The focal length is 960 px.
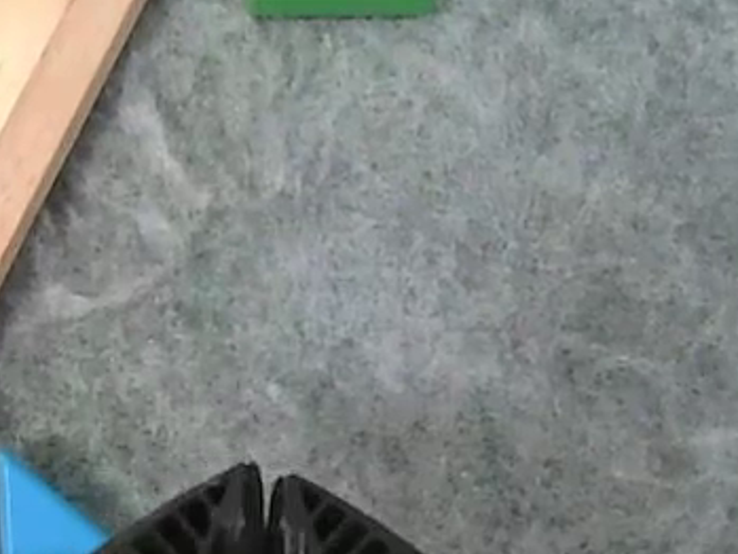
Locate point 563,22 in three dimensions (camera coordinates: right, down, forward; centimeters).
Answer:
(3.9, -5.1, 20.1)

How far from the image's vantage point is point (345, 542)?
117mm

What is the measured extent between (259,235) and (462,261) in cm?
4.0

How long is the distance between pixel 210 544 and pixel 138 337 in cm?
6.4

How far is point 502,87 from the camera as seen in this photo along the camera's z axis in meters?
0.195

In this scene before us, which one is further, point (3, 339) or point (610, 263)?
point (610, 263)

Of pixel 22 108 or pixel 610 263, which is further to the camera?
pixel 610 263

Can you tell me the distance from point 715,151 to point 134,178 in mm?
118

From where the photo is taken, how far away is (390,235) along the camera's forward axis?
183 millimetres

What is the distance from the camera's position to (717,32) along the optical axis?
8.29 inches

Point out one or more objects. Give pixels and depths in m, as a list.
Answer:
- light blue triangle (41, 525): 0.148 m

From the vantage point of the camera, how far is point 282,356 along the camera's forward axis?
0.570ft

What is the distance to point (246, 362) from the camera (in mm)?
172

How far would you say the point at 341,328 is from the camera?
0.177 meters

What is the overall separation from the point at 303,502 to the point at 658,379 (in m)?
0.094

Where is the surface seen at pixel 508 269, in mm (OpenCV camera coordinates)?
(27, -1, 188)

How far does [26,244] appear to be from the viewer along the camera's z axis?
16.5 centimetres
